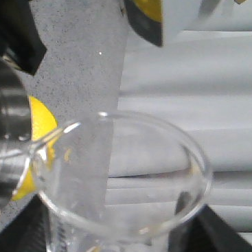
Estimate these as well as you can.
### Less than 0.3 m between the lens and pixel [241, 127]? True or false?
False.

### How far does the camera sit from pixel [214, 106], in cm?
71.9

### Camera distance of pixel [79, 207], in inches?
4.6

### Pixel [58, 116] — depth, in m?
0.473

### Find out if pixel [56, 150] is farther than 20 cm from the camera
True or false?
False.

